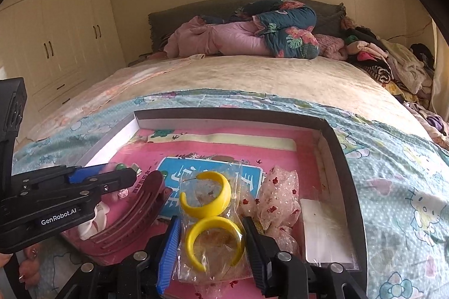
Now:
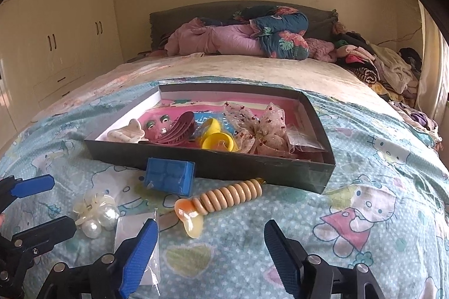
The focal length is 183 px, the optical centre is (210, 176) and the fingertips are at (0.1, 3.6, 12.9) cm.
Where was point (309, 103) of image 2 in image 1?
[334, 136]
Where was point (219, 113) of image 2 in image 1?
[206, 160]
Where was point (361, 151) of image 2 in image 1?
[398, 219]
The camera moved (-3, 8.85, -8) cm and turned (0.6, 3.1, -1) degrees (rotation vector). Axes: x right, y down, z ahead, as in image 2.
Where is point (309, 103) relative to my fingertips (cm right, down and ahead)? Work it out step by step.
In image 1: (334, 136)
Lens distortion: too large to triangulate
Estimated depth ~ 24.6 cm
Right of the camera ~ 15.8 cm
Down from the camera ~ -11.8 cm
Offset = (right, down, depth) - fingertips = (15.8, -11.8, 24.6) - (0.1, 3.6, 12.9) = (15.7, -15.4, 11.7) cm
Between the fingers? no
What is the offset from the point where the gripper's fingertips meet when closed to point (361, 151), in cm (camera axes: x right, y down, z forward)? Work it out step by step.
In image 1: (398, 219)
Lens distortion: too large to triangulate
Estimated depth ~ 20.0 cm
Right of the camera ~ 22.4 cm
Down from the camera ~ -3.6 cm
Offset = (right, down, depth) - fingertips = (22.4, -3.6, 20.0) - (0.1, 3.6, 12.9) = (22.3, -7.2, 7.1) cm
Between the fingers? no
